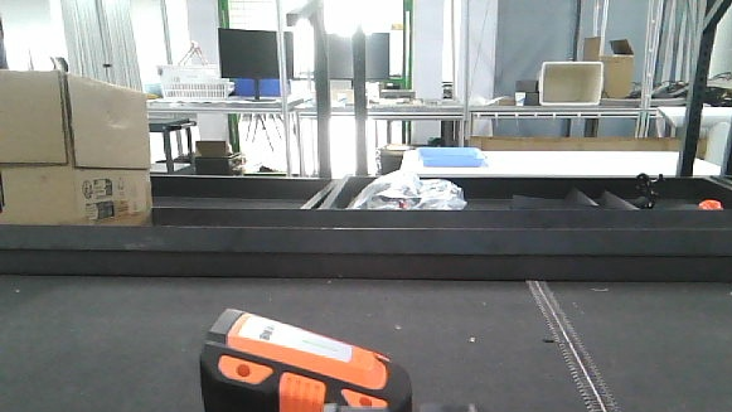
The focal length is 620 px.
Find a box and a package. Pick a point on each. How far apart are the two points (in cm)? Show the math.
Box: at (38, 194), depth ≈ 94.0 cm
Package: at (398, 189), depth ≈ 167.7 cm
Difference in the image plane ≈ 54.8 cm
Depth difference = 167.7 - 94.0 = 73.7 cm
Straight-line distance = √(difference in the image plane² + depth difference²) = √(54.8² + 73.7²) = 91.8 cm
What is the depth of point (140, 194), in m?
1.152
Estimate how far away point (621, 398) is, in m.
0.611
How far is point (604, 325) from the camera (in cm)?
77.6
